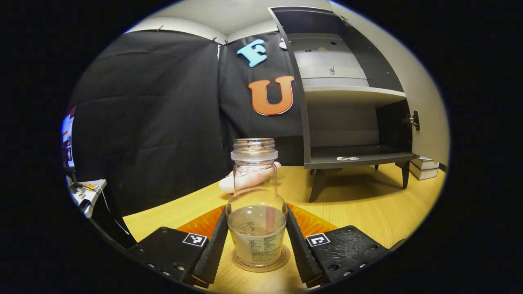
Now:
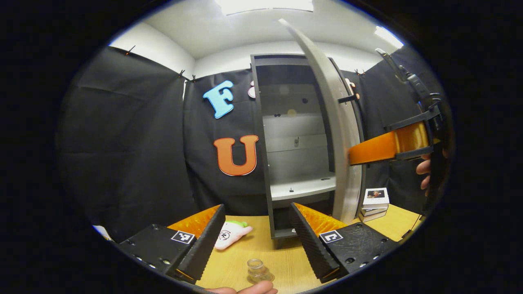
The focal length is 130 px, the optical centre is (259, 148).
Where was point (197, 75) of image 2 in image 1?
[229, 40]
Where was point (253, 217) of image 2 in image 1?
[286, 166]
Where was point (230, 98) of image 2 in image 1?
[263, 50]
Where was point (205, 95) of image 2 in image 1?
[238, 52]
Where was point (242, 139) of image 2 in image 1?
[277, 79]
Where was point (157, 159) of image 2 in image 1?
[189, 101]
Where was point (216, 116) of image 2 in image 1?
[251, 65]
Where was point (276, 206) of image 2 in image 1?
[316, 145]
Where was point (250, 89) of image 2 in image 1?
[281, 43]
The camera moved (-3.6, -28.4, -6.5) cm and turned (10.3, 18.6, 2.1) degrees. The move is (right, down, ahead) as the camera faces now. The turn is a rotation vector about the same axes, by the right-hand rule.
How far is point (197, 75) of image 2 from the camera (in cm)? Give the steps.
In image 1: (229, 40)
Lens distortion: too large to triangulate
Estimated depth ≈ 101.2 cm
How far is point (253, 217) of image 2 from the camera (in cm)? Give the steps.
In image 1: (286, 166)
Lens distortion: too large to triangulate
Estimated depth ≈ 76.4 cm
